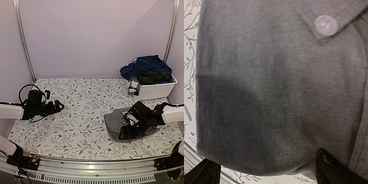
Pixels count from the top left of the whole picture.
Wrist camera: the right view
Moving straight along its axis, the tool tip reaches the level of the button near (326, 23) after 2.7 centimeters.
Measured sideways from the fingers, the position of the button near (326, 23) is 4.1 centimeters right.
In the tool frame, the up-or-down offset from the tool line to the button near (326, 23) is 9.7 centimeters up.
